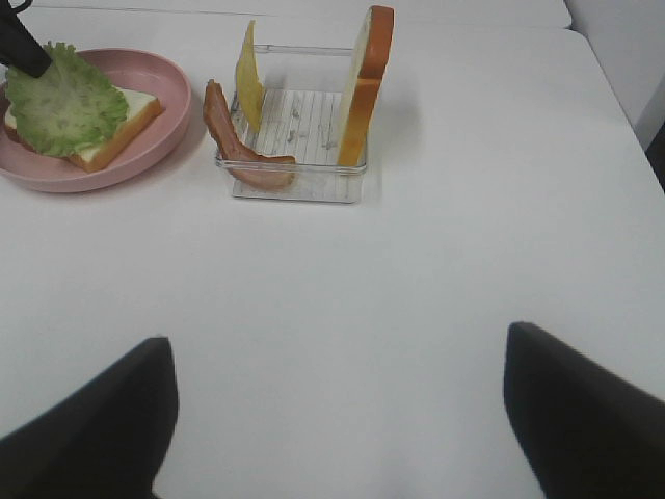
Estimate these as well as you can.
- Tool tip up/down in camera frame to the bread at (375, 36): up
- gripper lateral delta to the bread at (375, 36): right 4.2 cm
- the bread at (375, 36) along-axis offset from the jaw tips: 35.2 cm
